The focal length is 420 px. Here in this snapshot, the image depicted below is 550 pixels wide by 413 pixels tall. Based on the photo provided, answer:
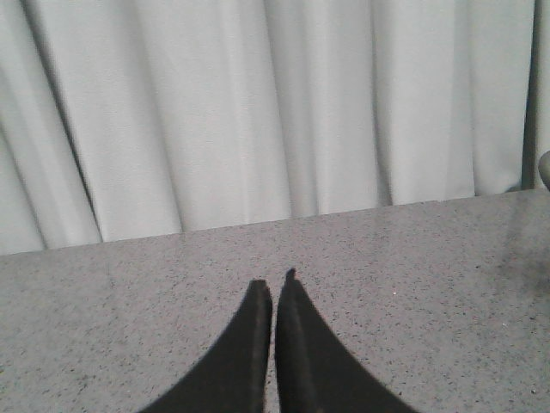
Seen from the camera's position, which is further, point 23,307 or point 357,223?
point 357,223

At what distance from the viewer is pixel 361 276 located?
0.472 meters

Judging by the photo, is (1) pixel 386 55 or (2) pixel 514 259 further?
(1) pixel 386 55

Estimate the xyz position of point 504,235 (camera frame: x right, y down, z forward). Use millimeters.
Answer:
(287, 57, 538)

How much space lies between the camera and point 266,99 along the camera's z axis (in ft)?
1.765

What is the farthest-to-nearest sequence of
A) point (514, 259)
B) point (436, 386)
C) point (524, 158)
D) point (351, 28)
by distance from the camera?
point (524, 158) > point (351, 28) > point (514, 259) > point (436, 386)

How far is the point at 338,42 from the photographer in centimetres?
52.7

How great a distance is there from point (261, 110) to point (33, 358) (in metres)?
0.357

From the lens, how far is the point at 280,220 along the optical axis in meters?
0.608

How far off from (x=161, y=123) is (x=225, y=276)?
0.740ft

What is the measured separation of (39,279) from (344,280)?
1.182ft

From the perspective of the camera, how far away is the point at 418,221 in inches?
23.02

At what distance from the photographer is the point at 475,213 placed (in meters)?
0.596

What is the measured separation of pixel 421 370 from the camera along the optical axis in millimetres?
349

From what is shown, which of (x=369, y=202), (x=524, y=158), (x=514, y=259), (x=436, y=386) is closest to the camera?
(x=436, y=386)

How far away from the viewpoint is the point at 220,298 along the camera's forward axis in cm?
45.2

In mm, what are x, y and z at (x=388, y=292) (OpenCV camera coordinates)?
(118, 107, 445)

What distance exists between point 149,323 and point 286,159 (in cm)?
28.6

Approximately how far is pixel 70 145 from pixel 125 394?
0.335 meters

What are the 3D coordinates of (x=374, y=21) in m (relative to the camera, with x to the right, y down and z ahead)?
(0.130, -0.221, 0.564)

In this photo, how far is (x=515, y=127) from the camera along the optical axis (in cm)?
65.7

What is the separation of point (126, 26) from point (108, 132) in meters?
0.127
